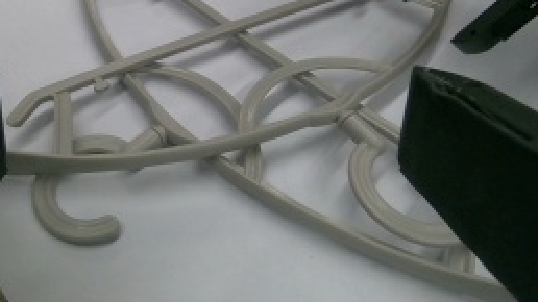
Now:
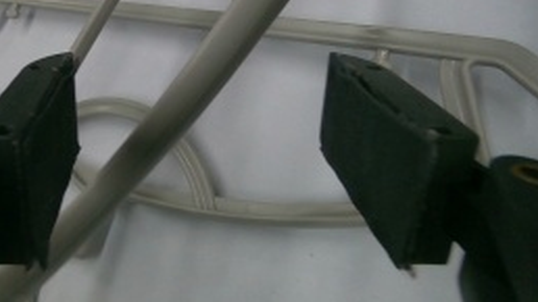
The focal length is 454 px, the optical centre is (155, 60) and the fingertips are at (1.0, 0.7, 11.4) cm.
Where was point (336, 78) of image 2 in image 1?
[430, 95]
